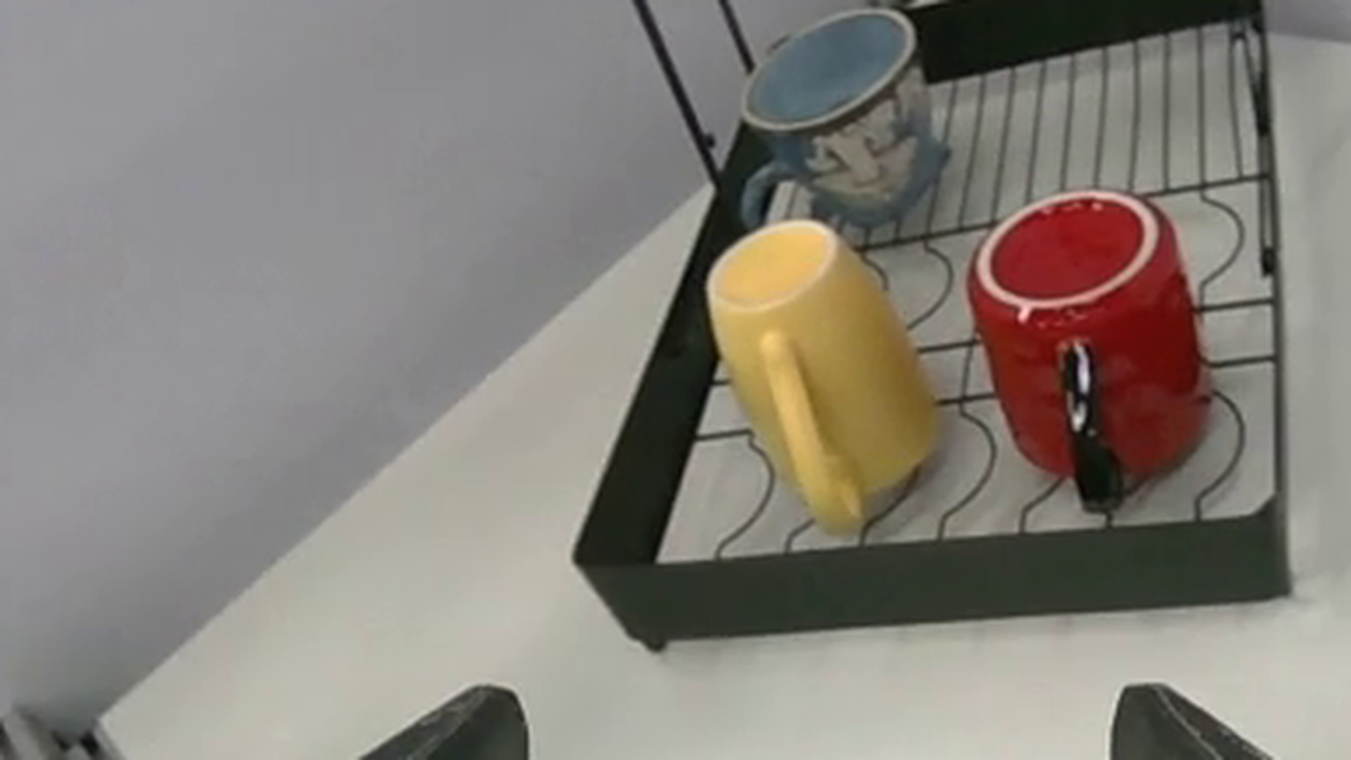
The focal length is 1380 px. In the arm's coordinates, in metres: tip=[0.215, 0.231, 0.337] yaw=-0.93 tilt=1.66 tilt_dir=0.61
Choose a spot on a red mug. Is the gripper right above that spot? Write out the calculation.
Red mug: at (1079, 288)
Spot straight below the gripper: below the picture
Offset right in the picture ≈ 0.031 m
Offset up in the picture ≈ 0.334 m
Picture right, in the arm's axes = (cos(yaw), sin(yaw)) = (cos(-0.93), sin(-0.93)) = (0.598, -0.802)
Picture up, in the arm's axes = (-sin(yaw), cos(yaw)) = (0.802, 0.598)
Move = offset right · picture right + offset up · picture up = 0.031 · (0.598, -0.802) + 0.334 · (0.802, 0.598) = (0.286, 0.175) m
Target = tip + move = (0.215, 0.231) + (0.286, 0.175) = (0.501, 0.406) m
Distance to move = √(0.286² + 0.175²) = 0.335 m
Lined up (within 0.02 m)? 0.335 ≥ 0.02, so no
